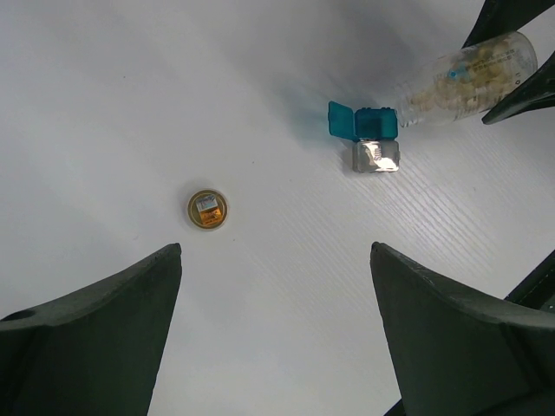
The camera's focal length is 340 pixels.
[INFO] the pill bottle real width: 1.9 inches
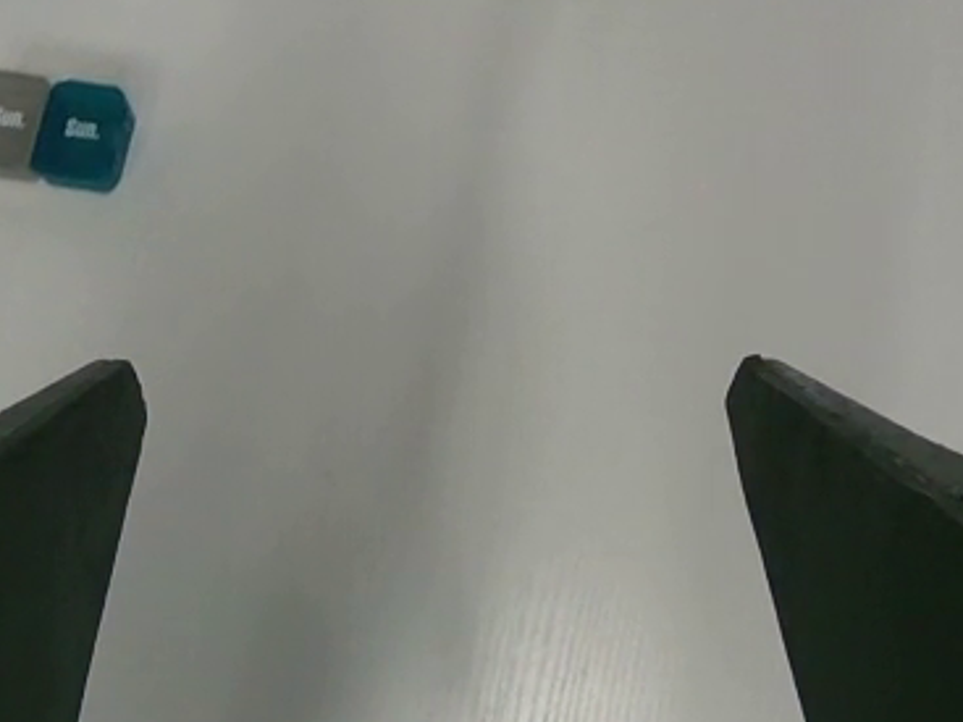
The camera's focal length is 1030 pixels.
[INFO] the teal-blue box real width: 1.3 inches
